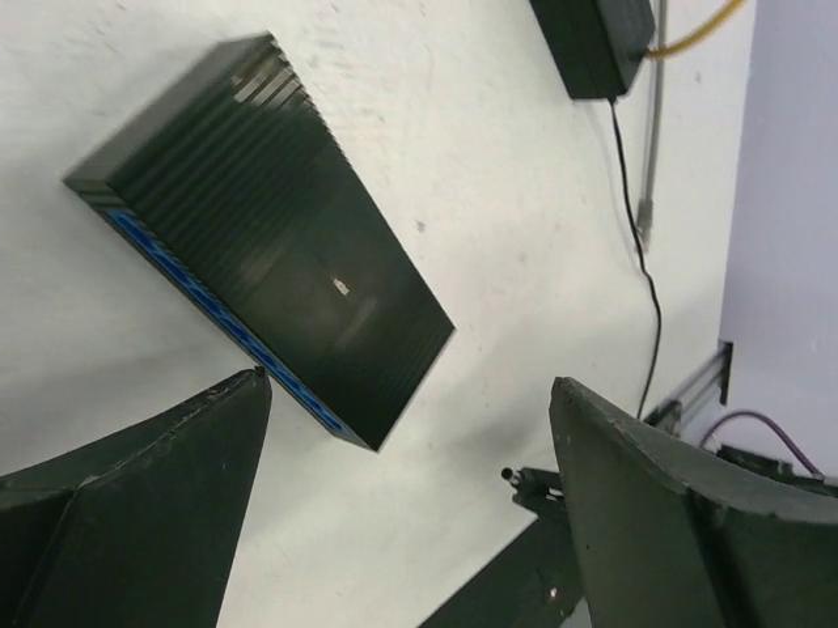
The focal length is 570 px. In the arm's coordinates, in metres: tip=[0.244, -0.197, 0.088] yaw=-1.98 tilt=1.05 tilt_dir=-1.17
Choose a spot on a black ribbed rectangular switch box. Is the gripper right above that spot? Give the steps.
Black ribbed rectangular switch box: pixel (223, 183)
Going straight down, the gripper lands at: (281, 349)
Error right in the image ≈ -0.018 m
Error up in the image ≈ 0.052 m
Image right, in the arm's axes = (cos(yaw), sin(yaw)) = (cos(-1.98), sin(-1.98)) = (-0.398, -0.917)
Image up, in the arm's axes = (-sin(yaw), cos(yaw)) = (0.917, -0.398)
Move = error right × image right + error up × image up = -0.018 × (-0.398, -0.917) + 0.052 × (0.917, -0.398) = (0.055, -0.004) m
Goal = tip + move = (0.244, -0.197) + (0.055, -0.004) = (0.299, -0.201) m
Distance to move = √(0.055² + (-0.004)²) = 0.055 m
Lined up (within 0.02 m)? 0.055 ≥ 0.02, so no
